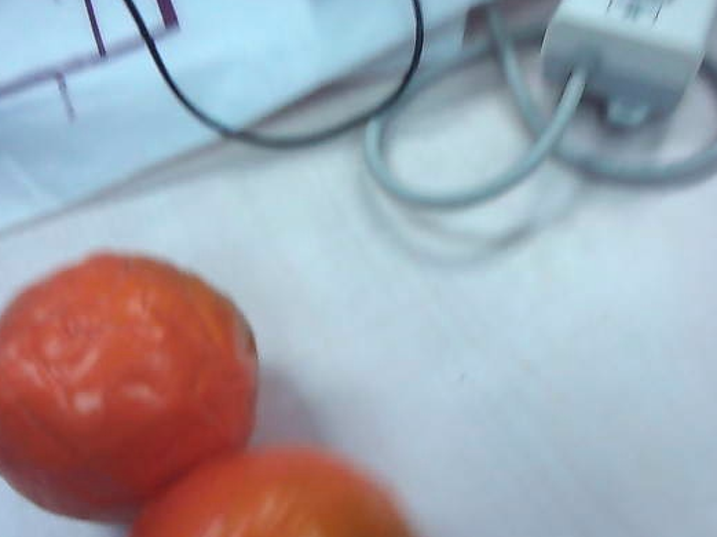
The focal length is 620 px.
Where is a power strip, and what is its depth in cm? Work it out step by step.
Position in the image: (640, 44)
Opposite edges: (544, 60), (702, 60)
Apparent size = 702 − 544 = 158 px
True size ≈ 5.7 cm
Depth = focal length × true size ÷ apparent size = 620 × 5.7 ÷ 158 = 22.4 cm
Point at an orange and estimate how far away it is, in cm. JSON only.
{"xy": [114, 380], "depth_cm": 14.9}
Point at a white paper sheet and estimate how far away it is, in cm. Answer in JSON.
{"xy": [75, 112], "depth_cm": 26.2}
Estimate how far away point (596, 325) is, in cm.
22.2
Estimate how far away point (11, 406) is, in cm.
14.9
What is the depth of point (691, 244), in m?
0.234
